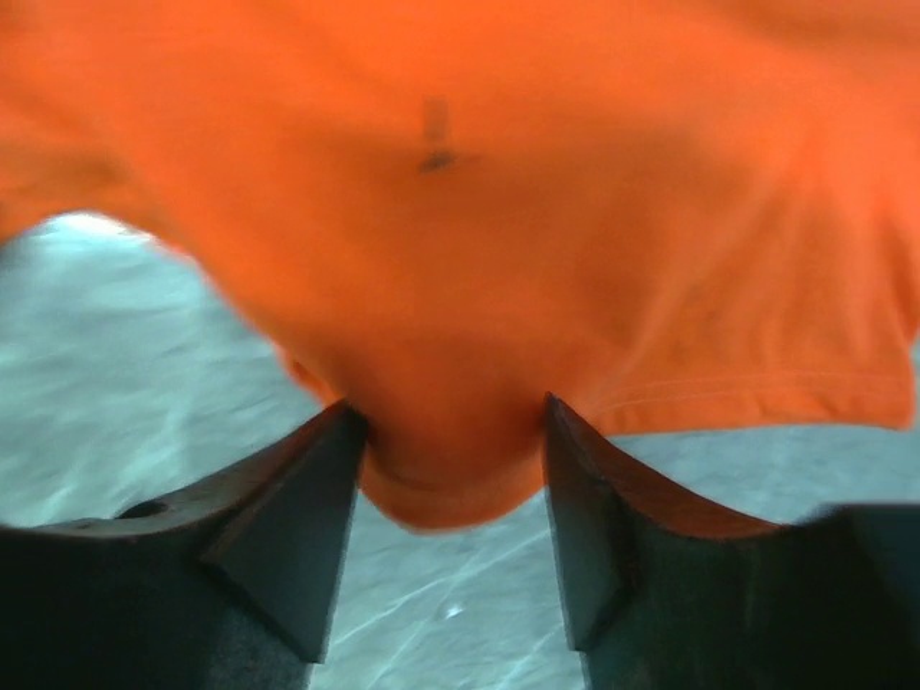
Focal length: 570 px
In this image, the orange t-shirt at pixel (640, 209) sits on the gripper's right.
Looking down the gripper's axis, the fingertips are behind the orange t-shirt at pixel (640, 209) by 4.8 centimeters.
